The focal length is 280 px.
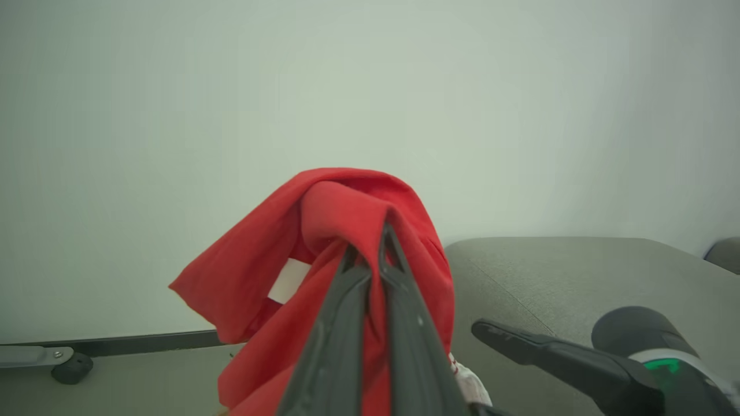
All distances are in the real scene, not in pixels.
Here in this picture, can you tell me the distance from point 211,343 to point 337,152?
55.9cm

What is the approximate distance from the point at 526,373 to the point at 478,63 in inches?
25.53

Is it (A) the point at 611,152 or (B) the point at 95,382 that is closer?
(B) the point at 95,382

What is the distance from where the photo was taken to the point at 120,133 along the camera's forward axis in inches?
18.13

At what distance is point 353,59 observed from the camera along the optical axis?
0.540 meters

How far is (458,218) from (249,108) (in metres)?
0.589

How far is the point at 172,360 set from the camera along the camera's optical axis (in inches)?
24.58

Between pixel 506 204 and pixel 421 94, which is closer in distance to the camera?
pixel 421 94

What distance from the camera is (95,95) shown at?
42.7cm

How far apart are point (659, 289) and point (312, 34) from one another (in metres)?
0.910

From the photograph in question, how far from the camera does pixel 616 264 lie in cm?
68.9

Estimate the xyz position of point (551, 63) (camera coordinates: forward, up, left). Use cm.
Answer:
(68.4, 40.2, -45.5)

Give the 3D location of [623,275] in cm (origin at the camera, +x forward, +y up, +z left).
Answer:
(63.4, -12.7, -59.2)

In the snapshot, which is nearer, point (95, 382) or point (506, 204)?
point (95, 382)

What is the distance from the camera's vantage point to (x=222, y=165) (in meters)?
0.539

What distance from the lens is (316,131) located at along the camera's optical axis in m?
0.574

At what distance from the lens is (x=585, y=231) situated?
104.2 centimetres
